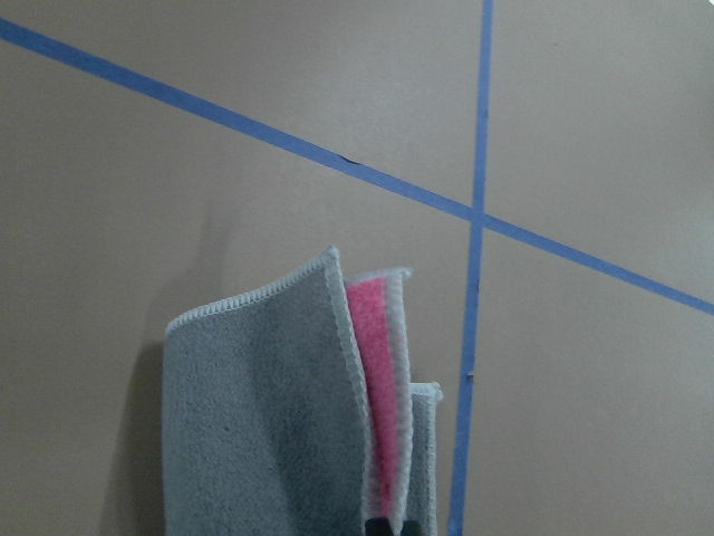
Roughly how much farther back than pixel (143, 197) is pixel (454, 239)?
Answer: About 0.084 m
Roughly how much farther back than pixel (49, 73) is pixel (654, 338)?
Answer: About 0.168 m
Roughly how much farther back than pixel (212, 165) is pixel (508, 465)?
Answer: About 0.039 m
What's the depth to pixel (306, 134)?
Answer: About 0.289 m
Estimate how far pixel (508, 465) lies from pixel (49, 73) in the physical scene.
Answer: About 0.307 m
Pixel (654, 338) to pixel (306, 134), how far?
Answer: About 0.308 m
